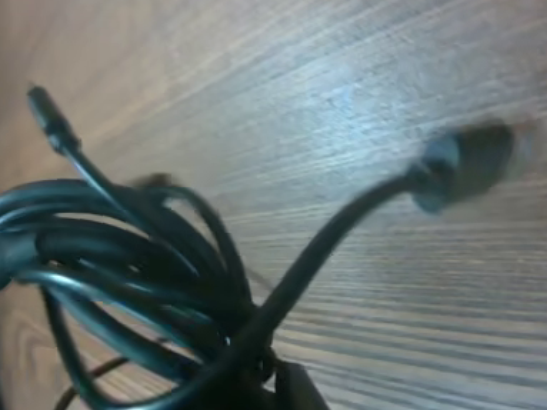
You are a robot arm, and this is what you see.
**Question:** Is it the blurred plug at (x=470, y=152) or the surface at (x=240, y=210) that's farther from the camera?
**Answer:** The surface at (x=240, y=210).

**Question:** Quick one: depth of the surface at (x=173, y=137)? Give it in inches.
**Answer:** 12.0 inches.

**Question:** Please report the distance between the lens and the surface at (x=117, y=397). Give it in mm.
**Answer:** Maybe 419 millimeters.

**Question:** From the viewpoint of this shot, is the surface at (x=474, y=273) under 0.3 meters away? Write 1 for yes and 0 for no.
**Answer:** 1

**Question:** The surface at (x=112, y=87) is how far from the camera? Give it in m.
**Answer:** Its depth is about 0.367 meters.

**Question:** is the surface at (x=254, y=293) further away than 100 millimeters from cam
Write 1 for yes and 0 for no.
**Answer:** 1

